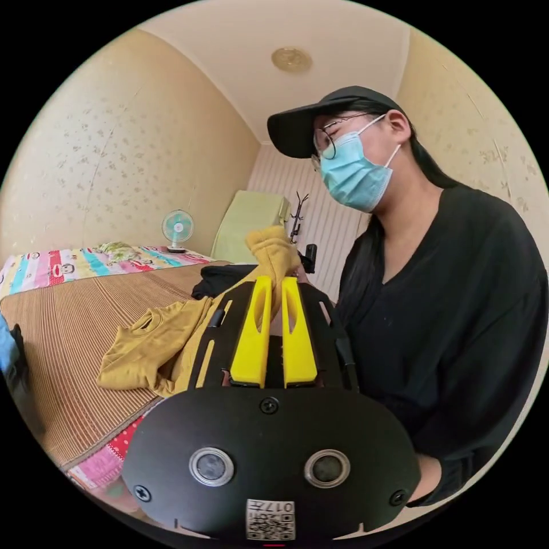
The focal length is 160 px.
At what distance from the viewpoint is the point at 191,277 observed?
4.016 feet

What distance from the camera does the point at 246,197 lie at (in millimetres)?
2754

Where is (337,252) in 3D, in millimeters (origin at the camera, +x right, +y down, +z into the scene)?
(1181, -555, 2981)

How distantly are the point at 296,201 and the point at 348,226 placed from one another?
114.2cm

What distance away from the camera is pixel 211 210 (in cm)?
247.0

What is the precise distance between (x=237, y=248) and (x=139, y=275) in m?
1.947

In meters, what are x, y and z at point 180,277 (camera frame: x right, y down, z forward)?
(-0.768, -0.032, 1.152)

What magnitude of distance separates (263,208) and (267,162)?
133.9 cm

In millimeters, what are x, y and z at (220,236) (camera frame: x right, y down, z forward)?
(-1044, -822, 2812)

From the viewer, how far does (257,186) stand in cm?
310.4

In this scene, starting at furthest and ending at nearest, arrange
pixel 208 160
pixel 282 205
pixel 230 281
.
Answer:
pixel 282 205, pixel 208 160, pixel 230 281

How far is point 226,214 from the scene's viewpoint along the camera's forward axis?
2801mm

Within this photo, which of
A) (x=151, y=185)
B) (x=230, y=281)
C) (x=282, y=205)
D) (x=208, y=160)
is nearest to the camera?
(x=230, y=281)

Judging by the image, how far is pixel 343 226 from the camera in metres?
2.873

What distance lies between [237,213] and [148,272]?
211.9 centimetres

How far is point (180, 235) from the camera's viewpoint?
5.869ft

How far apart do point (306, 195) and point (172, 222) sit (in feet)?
8.113

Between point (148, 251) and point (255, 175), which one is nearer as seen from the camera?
point (148, 251)

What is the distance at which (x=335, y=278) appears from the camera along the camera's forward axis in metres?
3.055

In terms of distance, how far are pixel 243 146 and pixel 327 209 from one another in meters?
2.082

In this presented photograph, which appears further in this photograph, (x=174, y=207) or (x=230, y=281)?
(x=174, y=207)

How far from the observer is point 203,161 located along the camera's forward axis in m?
1.869

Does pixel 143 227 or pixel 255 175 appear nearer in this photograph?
pixel 143 227
